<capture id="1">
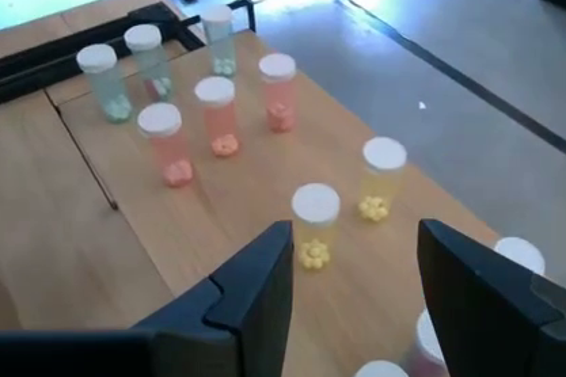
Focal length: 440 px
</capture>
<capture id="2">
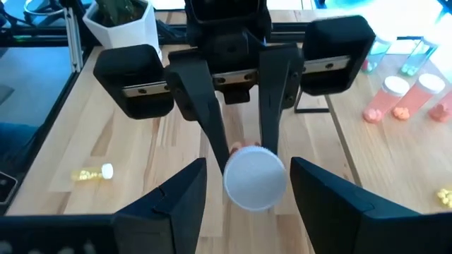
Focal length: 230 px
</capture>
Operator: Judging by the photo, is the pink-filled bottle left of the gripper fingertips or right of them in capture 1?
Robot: Left.
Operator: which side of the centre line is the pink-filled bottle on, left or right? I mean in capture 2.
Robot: Right.
